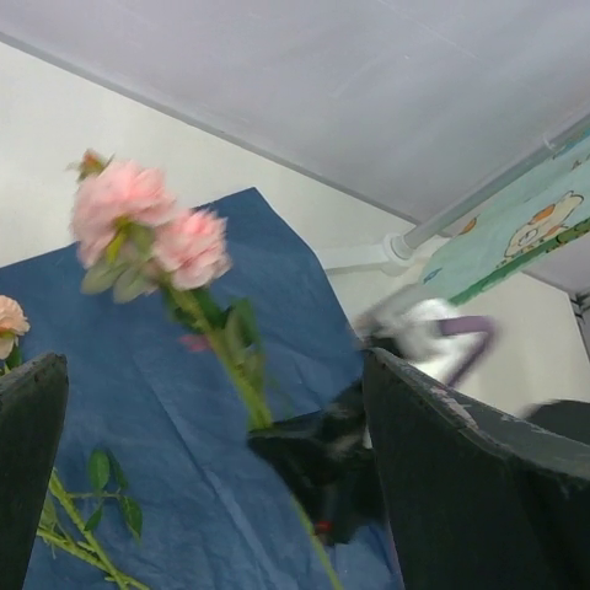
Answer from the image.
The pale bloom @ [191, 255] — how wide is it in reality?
About 5.1 centimetres
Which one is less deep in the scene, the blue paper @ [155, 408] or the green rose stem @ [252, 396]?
The green rose stem
